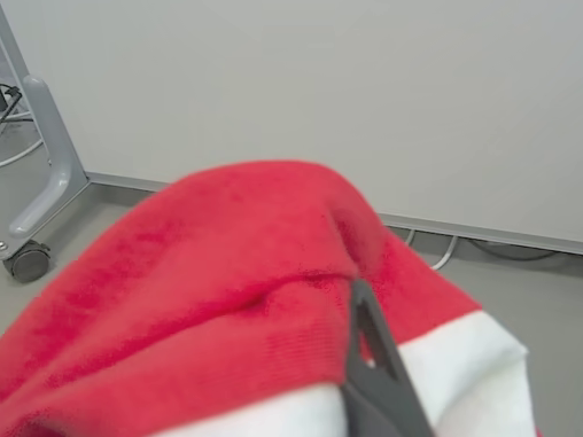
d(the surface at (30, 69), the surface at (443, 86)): 59 centimetres
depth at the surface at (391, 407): 7 centimetres
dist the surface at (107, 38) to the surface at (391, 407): 78 centimetres
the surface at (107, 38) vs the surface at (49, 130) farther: the surface at (49, 130)
